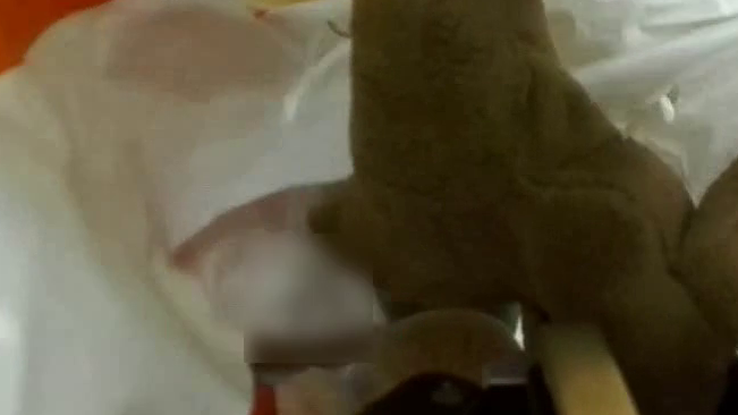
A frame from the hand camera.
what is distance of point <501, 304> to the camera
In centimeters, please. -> 14.2
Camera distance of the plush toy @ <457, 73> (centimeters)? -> 13.1
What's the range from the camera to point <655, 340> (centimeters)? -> 12.5
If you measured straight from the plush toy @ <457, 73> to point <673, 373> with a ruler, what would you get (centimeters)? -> 5.8
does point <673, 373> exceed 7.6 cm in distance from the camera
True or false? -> True.
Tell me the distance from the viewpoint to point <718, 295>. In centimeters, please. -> 12.5
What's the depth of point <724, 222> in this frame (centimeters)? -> 12.5
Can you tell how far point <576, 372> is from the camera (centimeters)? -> 11.4
